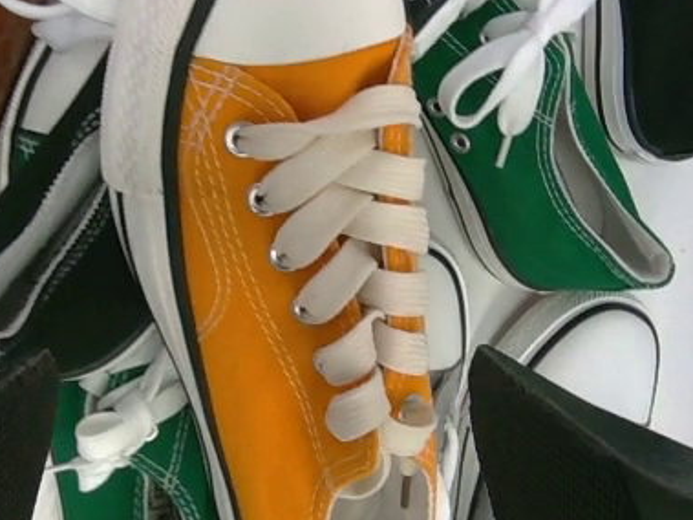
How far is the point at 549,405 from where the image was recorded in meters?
0.110

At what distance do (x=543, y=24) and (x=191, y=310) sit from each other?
0.519 feet

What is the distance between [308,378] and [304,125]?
7.3 cm

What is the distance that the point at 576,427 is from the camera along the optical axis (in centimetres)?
10.0

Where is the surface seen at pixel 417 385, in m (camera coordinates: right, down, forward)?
(0.020, 0.035, 0.204)

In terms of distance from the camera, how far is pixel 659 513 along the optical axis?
7.9 cm

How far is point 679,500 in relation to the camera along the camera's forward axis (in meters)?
0.075

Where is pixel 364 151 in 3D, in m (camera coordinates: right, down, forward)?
(0.004, -0.028, 0.185)

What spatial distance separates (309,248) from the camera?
18.6cm

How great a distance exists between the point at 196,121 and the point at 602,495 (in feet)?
0.399

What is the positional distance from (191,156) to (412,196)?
60 millimetres

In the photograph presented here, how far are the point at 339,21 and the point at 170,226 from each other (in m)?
0.066

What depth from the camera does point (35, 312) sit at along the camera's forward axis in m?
0.177

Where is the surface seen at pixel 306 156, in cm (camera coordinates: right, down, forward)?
(-1.0, -2.6, 17.8)

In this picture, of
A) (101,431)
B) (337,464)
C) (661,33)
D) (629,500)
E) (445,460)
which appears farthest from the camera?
(661,33)

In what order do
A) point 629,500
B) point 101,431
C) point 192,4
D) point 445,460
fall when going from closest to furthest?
1. point 629,500
2. point 192,4
3. point 101,431
4. point 445,460

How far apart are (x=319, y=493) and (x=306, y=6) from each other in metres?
0.139

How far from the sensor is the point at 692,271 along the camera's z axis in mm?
399

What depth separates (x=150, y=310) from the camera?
0.222m

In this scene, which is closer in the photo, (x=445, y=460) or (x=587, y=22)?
(x=445, y=460)

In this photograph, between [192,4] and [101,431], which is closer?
[192,4]

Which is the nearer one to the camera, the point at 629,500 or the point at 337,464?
the point at 629,500

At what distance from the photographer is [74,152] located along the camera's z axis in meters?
0.195
